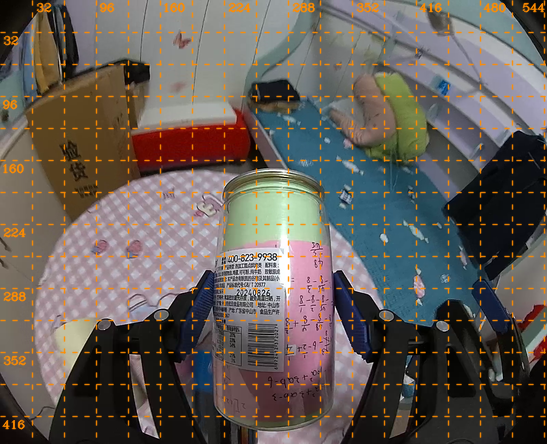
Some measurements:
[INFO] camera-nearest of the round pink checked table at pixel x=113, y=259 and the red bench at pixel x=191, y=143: round pink checked table
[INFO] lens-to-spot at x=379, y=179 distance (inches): 41.6
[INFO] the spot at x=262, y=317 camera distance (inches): 3.1
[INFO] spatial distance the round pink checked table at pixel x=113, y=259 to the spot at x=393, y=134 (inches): 56.0
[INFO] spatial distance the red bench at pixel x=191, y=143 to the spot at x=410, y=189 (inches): 54.1
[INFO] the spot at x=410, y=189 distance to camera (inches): 42.9
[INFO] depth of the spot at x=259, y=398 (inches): 2.6
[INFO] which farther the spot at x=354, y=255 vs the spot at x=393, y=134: spot at x=393, y=134
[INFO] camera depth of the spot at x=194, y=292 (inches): 3.6
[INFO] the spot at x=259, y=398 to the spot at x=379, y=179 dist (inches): 47.2
